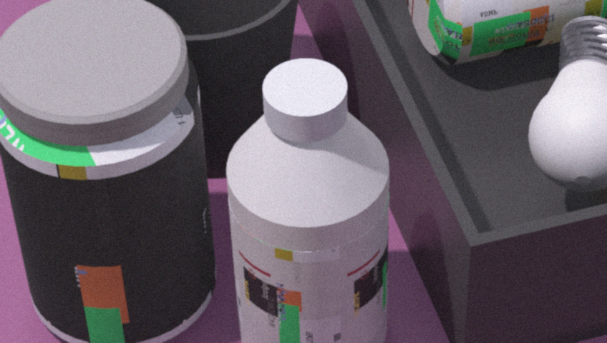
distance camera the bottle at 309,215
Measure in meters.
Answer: Approximately 0.624 m
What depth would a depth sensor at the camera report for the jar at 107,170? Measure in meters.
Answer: Approximately 0.624 m
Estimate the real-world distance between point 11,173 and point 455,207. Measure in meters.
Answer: Approximately 0.167 m
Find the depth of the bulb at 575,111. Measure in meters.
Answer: Approximately 0.696 m
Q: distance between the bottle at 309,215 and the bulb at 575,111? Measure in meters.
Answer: Approximately 0.135 m
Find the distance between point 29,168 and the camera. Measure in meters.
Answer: Approximately 0.632 m
